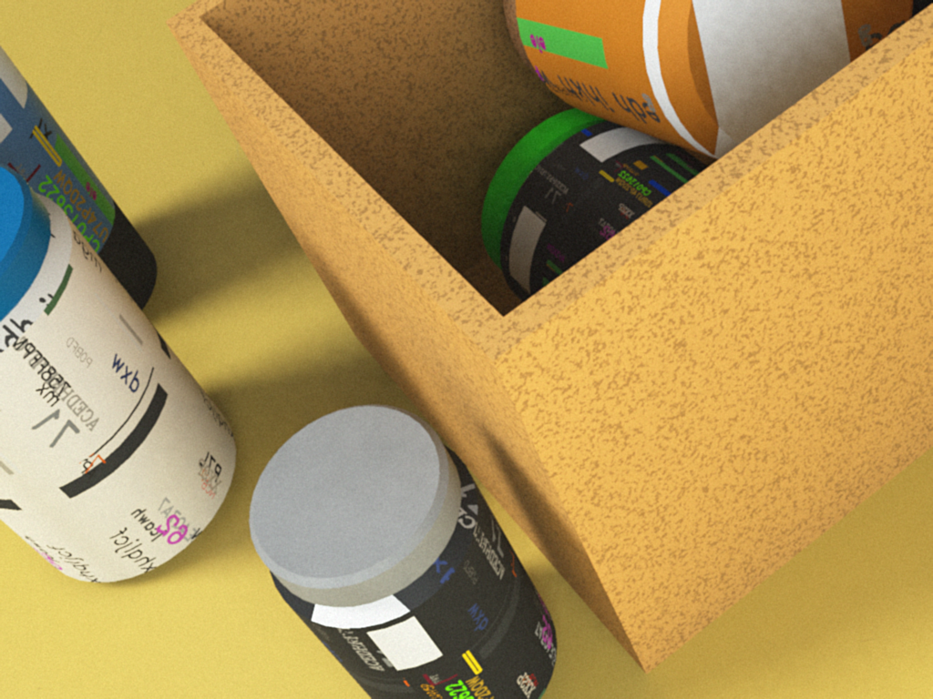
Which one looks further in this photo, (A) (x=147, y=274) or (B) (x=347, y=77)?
(A) (x=147, y=274)

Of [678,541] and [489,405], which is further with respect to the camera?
[678,541]

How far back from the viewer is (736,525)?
0.403 metres

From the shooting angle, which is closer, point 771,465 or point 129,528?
point 771,465

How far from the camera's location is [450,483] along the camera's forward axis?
359 mm

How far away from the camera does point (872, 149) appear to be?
0.332 metres

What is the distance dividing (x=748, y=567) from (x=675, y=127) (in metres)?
0.142

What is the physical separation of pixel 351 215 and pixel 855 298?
0.141 meters

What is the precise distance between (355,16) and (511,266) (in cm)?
10.3

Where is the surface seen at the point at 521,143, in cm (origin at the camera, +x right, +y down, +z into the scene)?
(2.0, -7.5, 48.0)

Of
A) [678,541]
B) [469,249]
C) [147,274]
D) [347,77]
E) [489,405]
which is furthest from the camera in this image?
[147,274]

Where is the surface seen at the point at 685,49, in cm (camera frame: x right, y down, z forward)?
(6.1, -8.3, 36.7)

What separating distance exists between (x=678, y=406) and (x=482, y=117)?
0.660 feet

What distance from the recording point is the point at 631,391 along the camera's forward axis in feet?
1.101

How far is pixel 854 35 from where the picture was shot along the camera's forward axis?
38.7 cm

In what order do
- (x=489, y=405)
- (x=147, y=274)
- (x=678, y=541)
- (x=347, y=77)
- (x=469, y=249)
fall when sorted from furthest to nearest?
(x=147, y=274) > (x=469, y=249) > (x=347, y=77) > (x=678, y=541) > (x=489, y=405)

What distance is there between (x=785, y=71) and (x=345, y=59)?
0.160 m

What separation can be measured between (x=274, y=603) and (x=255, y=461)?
0.068 meters

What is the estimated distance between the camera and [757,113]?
382 mm

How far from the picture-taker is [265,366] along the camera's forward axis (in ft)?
1.850

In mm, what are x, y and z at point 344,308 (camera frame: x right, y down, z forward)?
(-48, -16, 522)

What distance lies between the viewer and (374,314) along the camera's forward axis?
1.458 feet

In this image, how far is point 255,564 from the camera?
502mm
